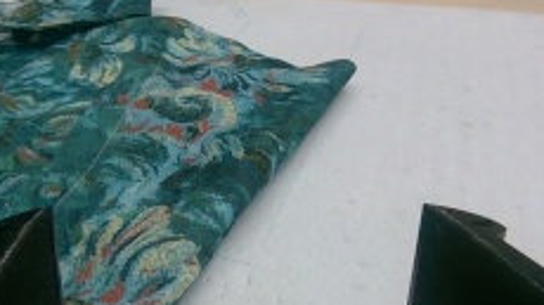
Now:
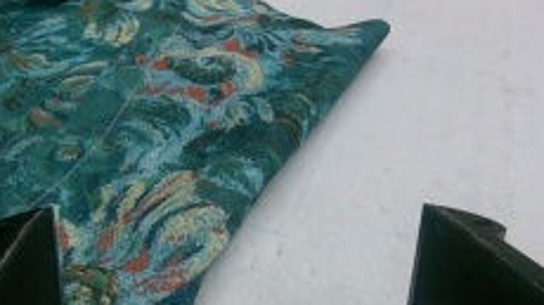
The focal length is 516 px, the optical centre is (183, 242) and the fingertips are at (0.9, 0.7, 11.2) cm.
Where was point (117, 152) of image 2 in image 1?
[98, 189]
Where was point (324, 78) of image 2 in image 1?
[292, 116]
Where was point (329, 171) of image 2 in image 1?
[298, 204]
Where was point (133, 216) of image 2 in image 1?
[111, 250]
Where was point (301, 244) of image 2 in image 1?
[269, 274]
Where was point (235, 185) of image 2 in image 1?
[205, 220]
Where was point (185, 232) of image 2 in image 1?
[158, 265]
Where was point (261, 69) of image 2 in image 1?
[235, 107]
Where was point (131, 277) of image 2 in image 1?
out of view
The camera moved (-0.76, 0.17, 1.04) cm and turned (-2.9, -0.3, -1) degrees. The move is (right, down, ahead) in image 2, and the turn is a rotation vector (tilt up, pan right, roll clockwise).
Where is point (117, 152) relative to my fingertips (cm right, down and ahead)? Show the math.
In image 1: (98, 189)
Lens distortion: small, but the point shifts too little to triangulate reliably
Depth ~ 19.9 cm
Right of the camera = (x - centre x) * depth / focal length = (117 - 183) * 19.9 / 516 = -2.5 cm
Down from the camera = (y - centre y) * depth / focal length = (152 - 242) * 19.9 / 516 = -3.5 cm
Offset = (right, down, depth) - fingertips = (-2.5, -3.5, 19.9) - (0.9, 0.7, 11.2) = (-3.4, -4.2, 8.7) cm
Would the fingertips close on that exact spot? no
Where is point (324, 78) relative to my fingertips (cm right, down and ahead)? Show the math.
In image 1: (292, 116)
Lens distortion: small
Without the rotation = (292, 116) rotated by (2.9, 0.3, 1) degrees = (299, 90)
Shift in x = 299 - 324 = -25 px
Pixels from centre = 299 - 183 = 116 px
Depth = (focal length * move right - pixels from centre * move ahead) / shift = (516 * (-0.76) - 116 * 1.04) / (-25) = (-392.16 - 120.64) / (-25) = -512.8 / (-25) = 20.5 cm
Right of the camera = (x - centre x) * depth / focal length = (324 - 183) * 20.5 / 516 = 5.6 cm
Down from the camera = (y - centre y) * depth / focal length = (78 - 242) * 20.5 / 516 = -6.5 cm
Offset = (right, down, depth) - fingertips = (5.6, -6.5, 20.5) - (0.9, 0.7, 11.2) = (4.7, -7.2, 9.3) cm
Would the fingertips close on that exact spot? no
